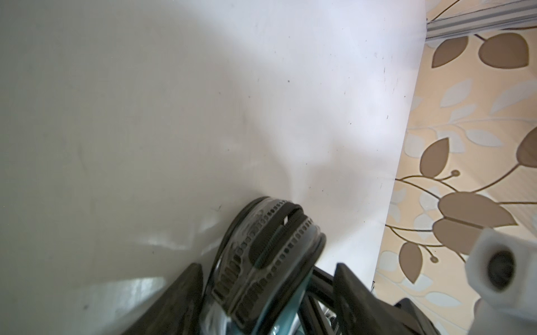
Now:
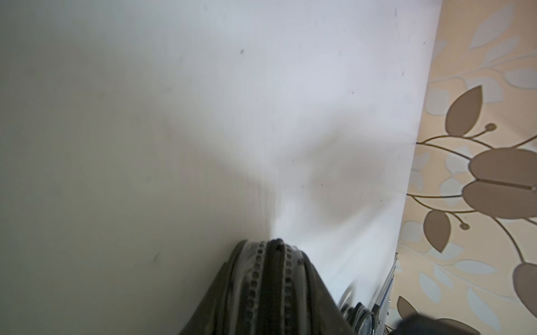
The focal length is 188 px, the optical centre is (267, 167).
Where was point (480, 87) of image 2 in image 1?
[447, 139]
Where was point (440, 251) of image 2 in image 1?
[413, 282]
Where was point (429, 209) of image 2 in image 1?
[404, 241]
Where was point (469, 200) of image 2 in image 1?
[438, 235]
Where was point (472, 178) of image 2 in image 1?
[441, 216]
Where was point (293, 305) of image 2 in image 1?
moved
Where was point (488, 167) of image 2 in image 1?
[453, 207]
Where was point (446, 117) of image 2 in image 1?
[421, 160]
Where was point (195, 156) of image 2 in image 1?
[253, 142]
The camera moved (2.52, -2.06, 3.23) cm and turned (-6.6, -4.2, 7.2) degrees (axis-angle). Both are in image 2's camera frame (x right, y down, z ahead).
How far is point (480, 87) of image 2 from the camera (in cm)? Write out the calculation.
Match in image 1: (447, 139)
Lens distortion: small
With the camera's turn undone = (447, 139) rotated by (6.6, 4.2, -7.2) degrees = (475, 87)
Parallax in x = 475 − 480 = -5 px, too small to triangulate
Estimated depth ≈ 42.3 cm
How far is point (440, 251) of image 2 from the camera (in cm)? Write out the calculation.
Match in image 1: (413, 282)
Lens distortion: small, but non-square pixels can throw off triangulation
Estimated depth ≈ 51.0 cm
